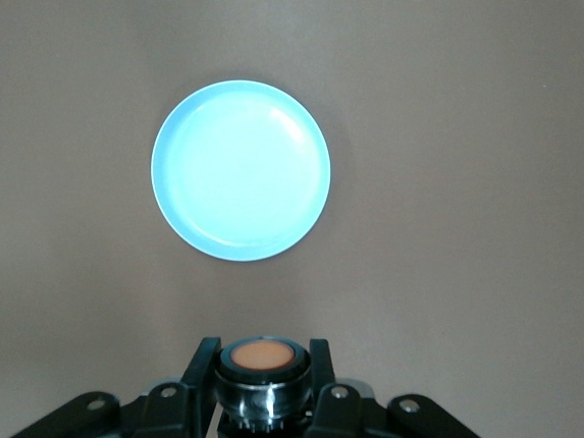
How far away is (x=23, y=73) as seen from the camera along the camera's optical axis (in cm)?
41.0

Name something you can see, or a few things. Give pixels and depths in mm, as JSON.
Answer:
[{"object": "orange switch", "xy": [261, 354], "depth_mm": 144}]

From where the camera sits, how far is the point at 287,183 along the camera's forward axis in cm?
43.0

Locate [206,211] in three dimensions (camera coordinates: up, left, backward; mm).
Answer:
(8, 93, -430)

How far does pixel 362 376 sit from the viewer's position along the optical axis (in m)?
0.47

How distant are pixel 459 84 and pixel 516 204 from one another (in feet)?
0.49

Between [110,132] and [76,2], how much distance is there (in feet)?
0.44

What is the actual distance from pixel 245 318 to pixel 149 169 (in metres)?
0.20

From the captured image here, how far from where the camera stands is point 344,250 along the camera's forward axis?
0.45m

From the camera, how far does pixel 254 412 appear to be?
13.3 centimetres

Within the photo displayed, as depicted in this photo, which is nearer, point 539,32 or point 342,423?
point 342,423

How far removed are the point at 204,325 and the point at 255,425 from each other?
13.09 inches

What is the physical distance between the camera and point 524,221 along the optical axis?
0.45 meters

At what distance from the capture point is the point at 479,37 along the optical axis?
421 millimetres

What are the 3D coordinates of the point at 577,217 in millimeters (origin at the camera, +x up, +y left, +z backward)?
(2, -325, -448)

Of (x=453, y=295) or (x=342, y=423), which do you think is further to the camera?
(x=453, y=295)

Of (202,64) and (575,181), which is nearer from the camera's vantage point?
(202,64)

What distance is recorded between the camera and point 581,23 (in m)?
0.42
